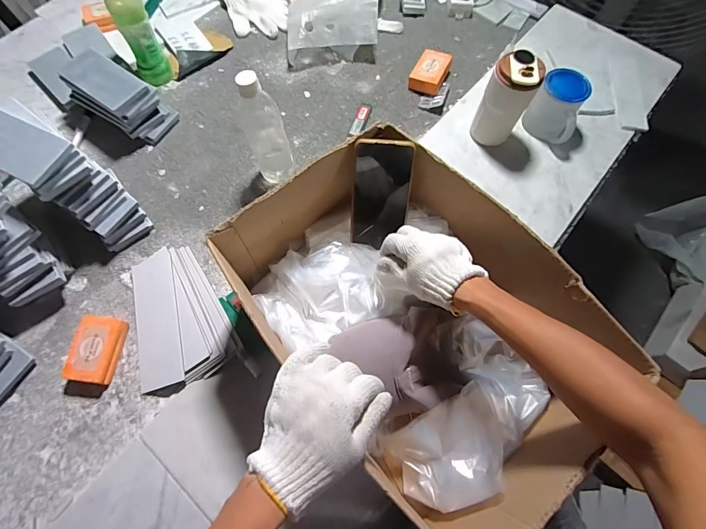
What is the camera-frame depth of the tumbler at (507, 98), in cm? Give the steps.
Edges: (530, 50), (483, 146)
Actual span parallel to the image plane ≈ 18.9 cm
Apparent span = √((530 - 483)² + (146 - 50)²) = 107 px
Focal length ≈ 380 px
Depth = focal length · actual span / apparent span = 380 · 18.9 / 107 = 67.1 cm
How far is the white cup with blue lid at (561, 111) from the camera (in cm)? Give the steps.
Edges: (574, 69), (539, 140)
Actual span parallel to the image plane ≈ 14.8 cm
Apparent span = √((574 - 539)² + (140 - 69)²) = 79 px
Depth = focal length · actual span / apparent span = 380 · 14.8 / 79 = 71.2 cm
